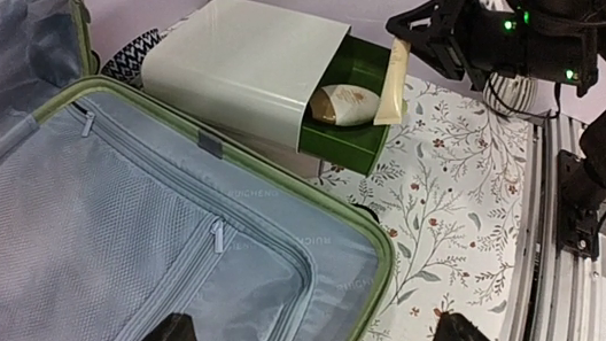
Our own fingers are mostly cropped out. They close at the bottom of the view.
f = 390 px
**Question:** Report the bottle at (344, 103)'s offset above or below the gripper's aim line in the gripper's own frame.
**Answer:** down by 6.8 cm

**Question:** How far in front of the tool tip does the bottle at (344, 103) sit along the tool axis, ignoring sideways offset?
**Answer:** 35.2 cm

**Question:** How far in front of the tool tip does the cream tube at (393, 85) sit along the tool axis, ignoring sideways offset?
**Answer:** 28.7 cm

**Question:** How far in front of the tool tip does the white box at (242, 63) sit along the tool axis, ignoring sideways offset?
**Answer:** 33.3 cm

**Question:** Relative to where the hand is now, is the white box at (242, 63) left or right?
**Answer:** left

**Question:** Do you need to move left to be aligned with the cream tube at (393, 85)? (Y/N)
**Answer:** N

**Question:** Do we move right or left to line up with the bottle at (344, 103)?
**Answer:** right

